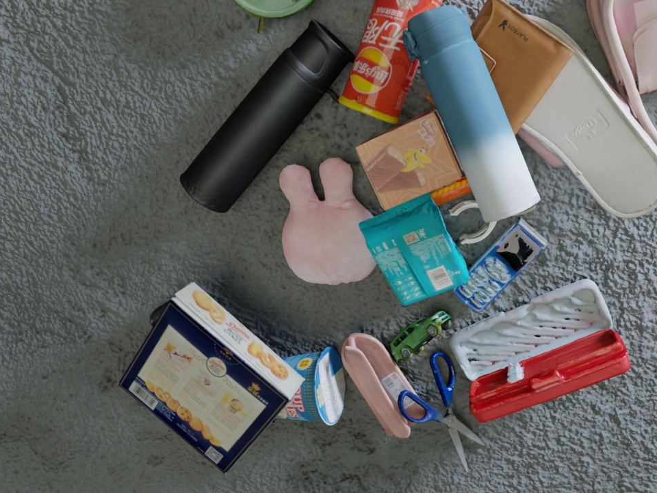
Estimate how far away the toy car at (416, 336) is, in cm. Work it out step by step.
Opposite edges: (393, 357), (445, 312)
Physical size across the line of sight ≈ 8.9 cm
Apparent size = sqrt((445 - 393)^2 + (357 - 312)^2) = 69 px
Focal length ≈ 630 px
Depth = focal length * physical size / apparent size = 630 * 8.9 / 69 = 81.3 cm
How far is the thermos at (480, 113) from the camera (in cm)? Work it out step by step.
Opposite edges: (425, 10), (511, 216)
Physical size across the line of sight ≈ 22.8 cm
Apparent size = sqrt((511 - 425)^2 + (216 - 10)^2) = 223 px
Depth = focal length * physical size / apparent size = 630 * 22.8 / 223 = 64.4 cm
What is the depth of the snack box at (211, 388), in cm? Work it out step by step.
Opposite edges: (152, 312), (275, 418)
Physical size across the line of sight ≈ 19.7 cm
Apparent size = sqrt((275 - 152)^2 + (418 - 312)^2) = 162 px
Depth = focal length * physical size / apparent size = 630 * 19.7 / 162 = 76.6 cm
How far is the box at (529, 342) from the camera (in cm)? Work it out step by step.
Opposite edges: (469, 405), (626, 348)
Physical size across the line of sight ≈ 20.3 cm
Apparent size = sqrt((626 - 469)^2 + (405 - 348)^2) = 167 px
Depth = focal length * physical size / apparent size = 630 * 20.3 / 167 = 76.6 cm
